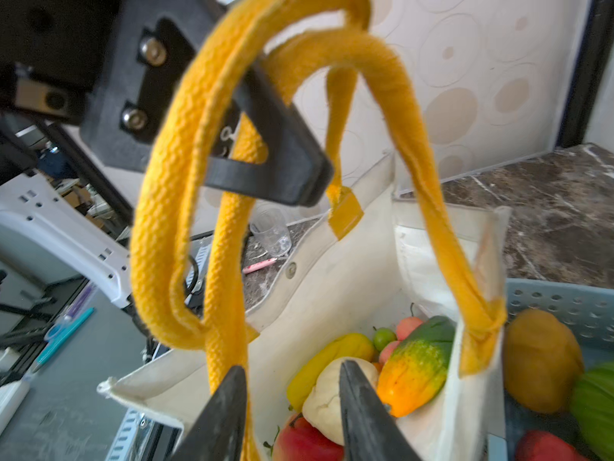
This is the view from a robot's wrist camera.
Input: Give the depth of the yellow strap handle seen at (172, 160) relative to the camera. I need it in cm.
Output: 6
Input: Kindly provide the distance between the orange-green fruit seen at (415, 367) and the yellow strap handle seen at (172, 160). I need it in cm.
Output: 27
Input: quick q: the orange-green fruit seen at (415, 367) farther from cam than the spot at (279, 181)? Reply YES or NO.
Output: YES
Input: what depth is the spot at (95, 151) at
I need it in cm.
Output: 9
Input: How much distance separates the camera from the spot at (262, 413)? I need it in cm.
Output: 29
Input: Is the spot at (223, 370) farther from the camera than the spot at (342, 331), or is it the other way around?
Output: spot at (342, 331)
Input: What is the Euclidean distance between the spot at (342, 331) and the spot at (271, 118)? I need it in cm.
Output: 32
